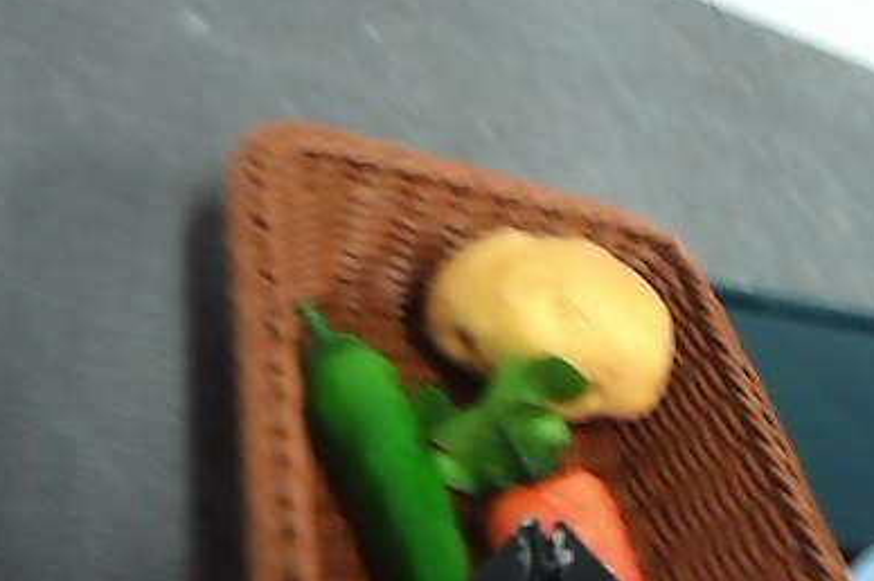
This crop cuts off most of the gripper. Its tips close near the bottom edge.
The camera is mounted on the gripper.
In image terms, is the green pepper at (386, 474) left of the end effector? Write 1 for yes and 0 for no.
1
What's the remaining forward stroke to the green pepper at (386, 474) (millimeters)?
For the fingertips to be even with the green pepper at (386, 474), the arm must advance 150 mm.
